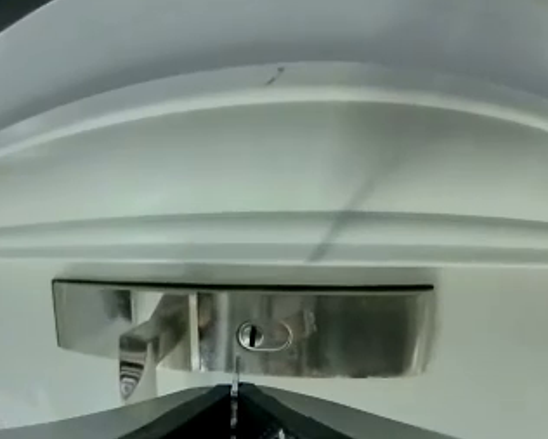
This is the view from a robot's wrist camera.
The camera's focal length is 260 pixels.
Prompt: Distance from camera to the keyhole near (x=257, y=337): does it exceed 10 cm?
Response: Yes

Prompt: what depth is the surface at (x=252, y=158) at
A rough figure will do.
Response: 15 cm

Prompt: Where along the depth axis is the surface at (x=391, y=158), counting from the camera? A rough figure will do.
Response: 15 cm

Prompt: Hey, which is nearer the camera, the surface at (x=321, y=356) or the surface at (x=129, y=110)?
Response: The surface at (x=129, y=110)

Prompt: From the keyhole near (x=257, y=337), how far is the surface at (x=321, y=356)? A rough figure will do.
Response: 5 cm

